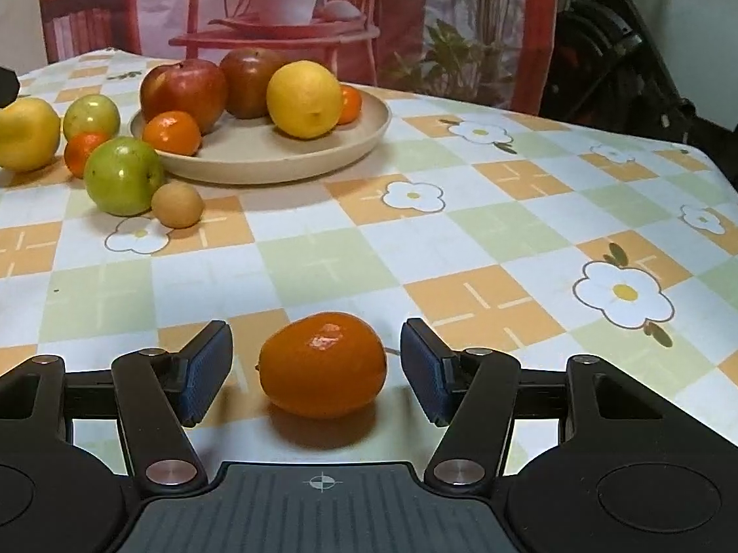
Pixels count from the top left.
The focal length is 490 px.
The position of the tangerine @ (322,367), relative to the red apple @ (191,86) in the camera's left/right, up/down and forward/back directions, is 90 mm right, 133 mm down and 205 mm back.
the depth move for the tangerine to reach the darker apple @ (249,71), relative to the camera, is farther
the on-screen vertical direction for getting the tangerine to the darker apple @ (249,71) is up
